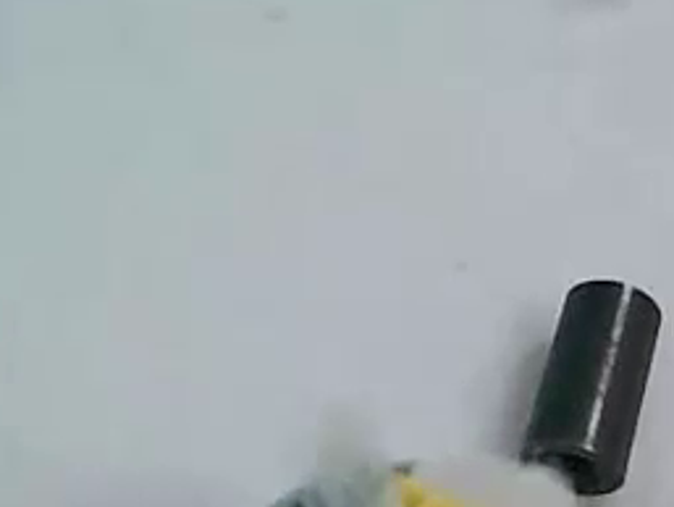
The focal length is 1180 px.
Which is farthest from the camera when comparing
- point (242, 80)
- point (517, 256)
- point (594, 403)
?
point (242, 80)

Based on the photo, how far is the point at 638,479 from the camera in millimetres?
199

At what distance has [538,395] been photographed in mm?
198

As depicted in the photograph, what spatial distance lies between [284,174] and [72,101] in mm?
57

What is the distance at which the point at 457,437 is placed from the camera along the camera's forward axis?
20.8 cm

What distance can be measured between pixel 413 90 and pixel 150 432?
0.10 metres

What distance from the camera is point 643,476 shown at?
0.653 ft

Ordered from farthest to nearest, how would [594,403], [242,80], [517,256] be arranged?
[242,80] → [517,256] → [594,403]

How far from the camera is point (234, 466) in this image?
8.30 inches

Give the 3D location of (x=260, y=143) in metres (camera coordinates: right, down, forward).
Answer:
(-0.016, -0.024, 0.260)

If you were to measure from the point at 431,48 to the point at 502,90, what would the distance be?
2.2cm

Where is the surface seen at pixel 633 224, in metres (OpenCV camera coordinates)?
(0.059, -0.006, 0.233)

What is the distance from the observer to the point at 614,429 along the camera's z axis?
190 mm

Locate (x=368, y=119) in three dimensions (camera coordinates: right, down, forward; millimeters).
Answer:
(7, -30, 262)

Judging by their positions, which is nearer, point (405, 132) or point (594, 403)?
point (594, 403)

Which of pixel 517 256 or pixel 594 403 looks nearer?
pixel 594 403

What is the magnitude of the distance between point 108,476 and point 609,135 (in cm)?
12.4

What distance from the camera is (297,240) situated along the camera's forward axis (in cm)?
24.1

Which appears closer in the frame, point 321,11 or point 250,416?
point 250,416

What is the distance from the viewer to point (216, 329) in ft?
0.75

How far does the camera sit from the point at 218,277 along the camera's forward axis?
238 millimetres

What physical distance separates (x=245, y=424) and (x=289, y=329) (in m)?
0.02

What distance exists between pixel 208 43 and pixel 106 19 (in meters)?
0.03
